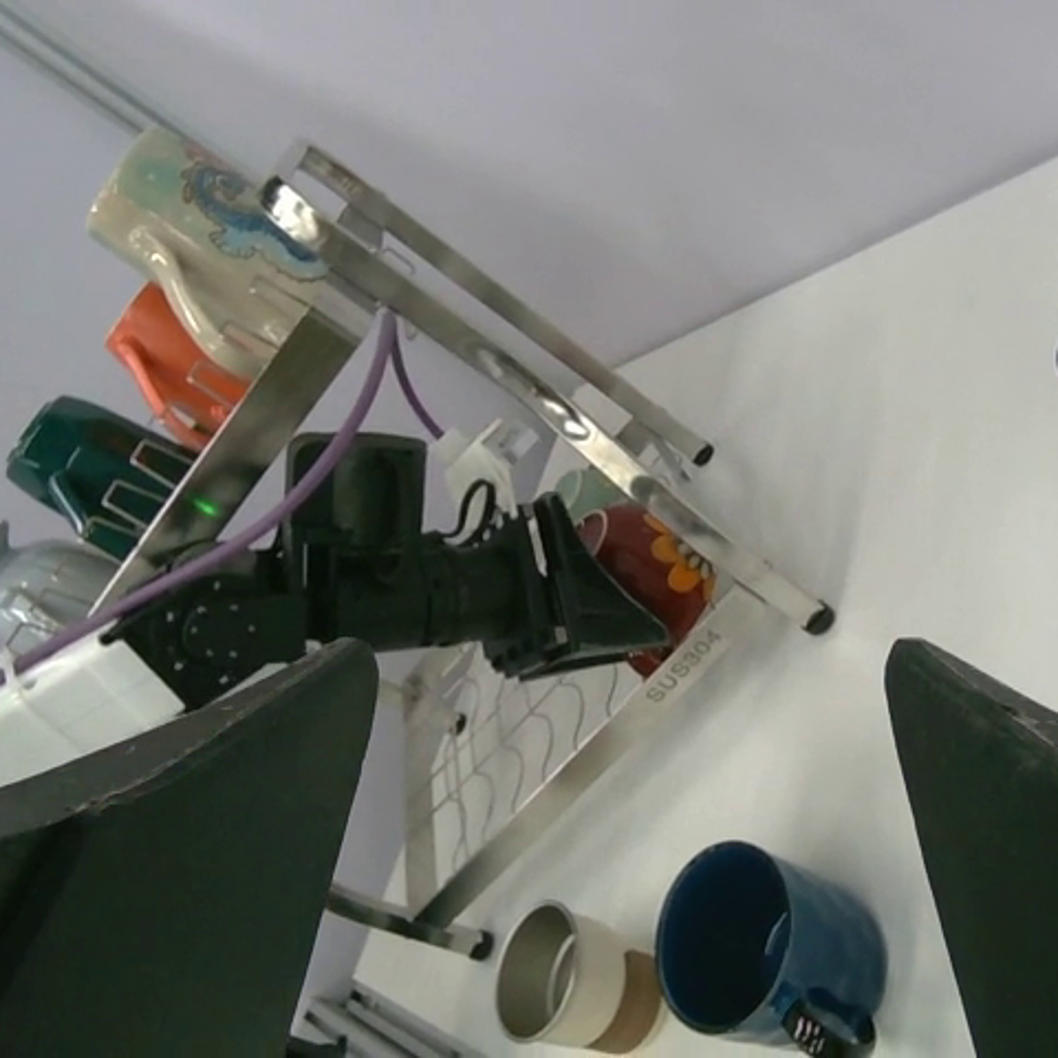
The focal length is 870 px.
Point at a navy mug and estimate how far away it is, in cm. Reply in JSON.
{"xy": [770, 937], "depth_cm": 48.1}
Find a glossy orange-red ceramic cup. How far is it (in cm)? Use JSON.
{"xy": [192, 395], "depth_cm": 52.9}
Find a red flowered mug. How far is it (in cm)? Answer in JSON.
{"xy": [646, 560], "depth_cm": 59.6}
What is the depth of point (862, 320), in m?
0.722
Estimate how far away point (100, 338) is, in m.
0.806
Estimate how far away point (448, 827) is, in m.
0.758
